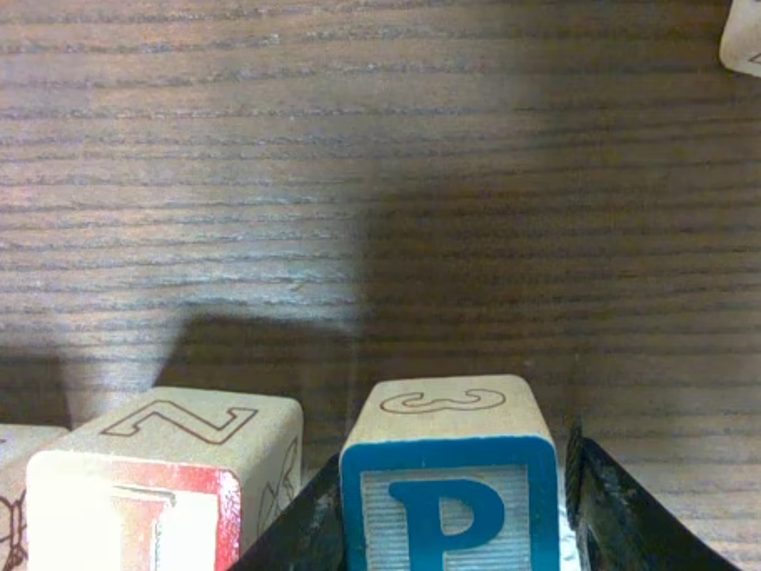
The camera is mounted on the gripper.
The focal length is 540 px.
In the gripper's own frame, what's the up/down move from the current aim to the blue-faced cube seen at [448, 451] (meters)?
Up 0.021 m
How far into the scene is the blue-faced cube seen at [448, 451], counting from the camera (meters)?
0.074 m
